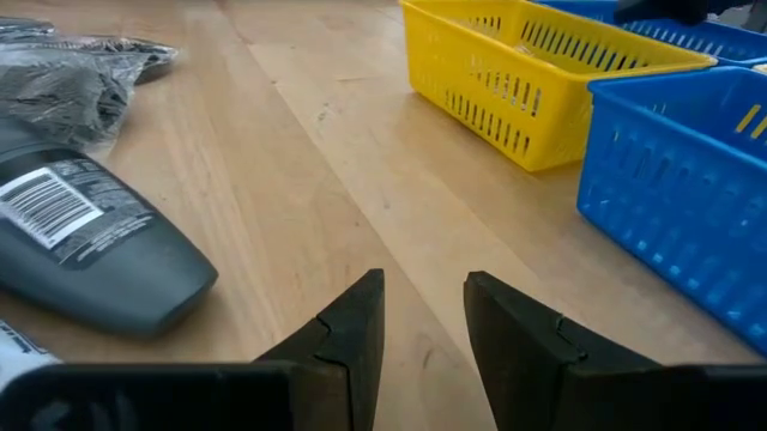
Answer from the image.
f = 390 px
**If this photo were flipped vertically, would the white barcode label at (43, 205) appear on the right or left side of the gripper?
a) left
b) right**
a) left

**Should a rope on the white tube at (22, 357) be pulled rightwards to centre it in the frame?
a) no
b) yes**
b) yes

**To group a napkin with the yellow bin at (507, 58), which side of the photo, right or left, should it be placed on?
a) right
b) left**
a) right

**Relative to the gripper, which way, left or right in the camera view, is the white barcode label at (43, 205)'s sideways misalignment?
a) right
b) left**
b) left

